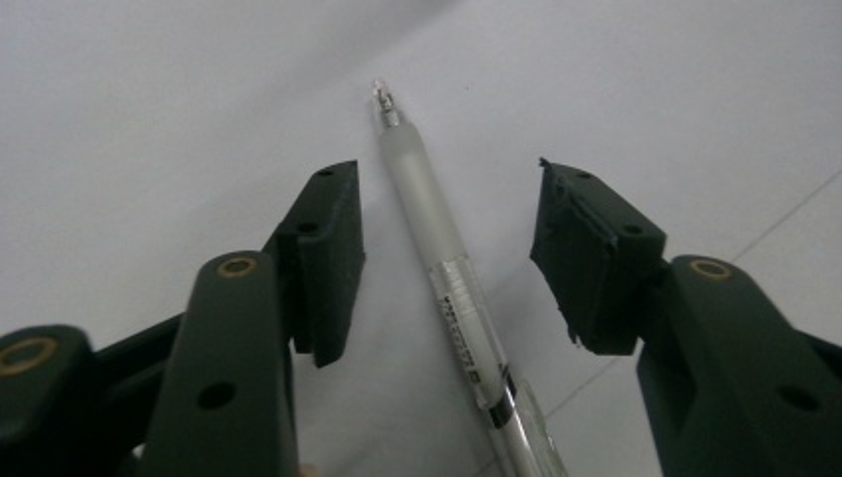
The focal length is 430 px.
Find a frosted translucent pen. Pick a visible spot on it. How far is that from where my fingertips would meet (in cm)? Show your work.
Where the fingertips would meet: at (440, 219), depth ≈ 10.8 cm
Frosted translucent pen: at (507, 404), depth ≈ 10.6 cm
Ahead = object depth - fingertip depth = 10.6 - 10.8 = -0.2 cm
Right of the fingertips ≈ 1.7 cm
Down from the fingertips ≈ 4.5 cm
Straight-line distance = √(ahead² + right² + down²) = √((-0.2)² + 1.7² + 4.5²) = 4.8 cm
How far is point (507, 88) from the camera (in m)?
0.130
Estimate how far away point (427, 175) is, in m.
0.121
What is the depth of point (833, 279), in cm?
12.8
